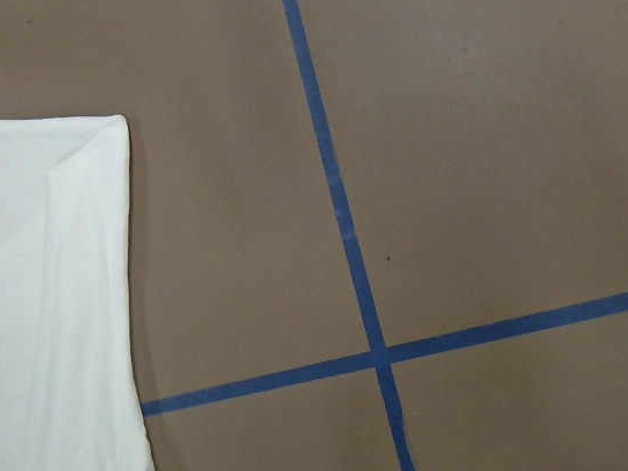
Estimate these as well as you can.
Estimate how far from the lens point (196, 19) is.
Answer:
38.5 cm
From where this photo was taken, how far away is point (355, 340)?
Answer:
33.7 cm
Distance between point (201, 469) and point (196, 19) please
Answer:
31.6 cm
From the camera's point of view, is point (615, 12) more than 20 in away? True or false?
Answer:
False
